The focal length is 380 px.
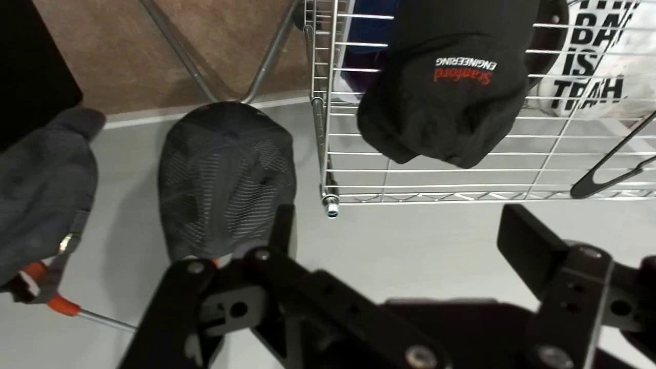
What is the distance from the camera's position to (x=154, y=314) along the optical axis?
89 millimetres

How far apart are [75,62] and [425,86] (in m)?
1.437

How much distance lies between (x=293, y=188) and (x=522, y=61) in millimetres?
301

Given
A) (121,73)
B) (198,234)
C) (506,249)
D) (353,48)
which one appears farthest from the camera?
(121,73)

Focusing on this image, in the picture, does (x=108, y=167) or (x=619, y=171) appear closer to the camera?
(x=619, y=171)

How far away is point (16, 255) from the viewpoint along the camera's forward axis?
40.1cm

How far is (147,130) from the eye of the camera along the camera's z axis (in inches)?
55.46

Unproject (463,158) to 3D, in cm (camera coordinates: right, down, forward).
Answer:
(15.6, -3.1, 44.1)

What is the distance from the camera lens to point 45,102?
4.033 ft

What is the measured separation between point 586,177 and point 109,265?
3.377 feet

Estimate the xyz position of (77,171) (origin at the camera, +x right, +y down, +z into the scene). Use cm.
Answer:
(-30.3, -1.6, 45.1)

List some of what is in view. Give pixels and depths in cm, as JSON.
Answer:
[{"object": "black Stanford Engineering cap", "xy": [451, 102], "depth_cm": 42.1}]

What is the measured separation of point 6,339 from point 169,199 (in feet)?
2.415

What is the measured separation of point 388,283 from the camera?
2.704 ft

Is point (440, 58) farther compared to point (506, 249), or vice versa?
point (440, 58)

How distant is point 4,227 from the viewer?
0.391 m

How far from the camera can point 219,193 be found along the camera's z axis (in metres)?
0.372

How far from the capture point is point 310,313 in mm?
87
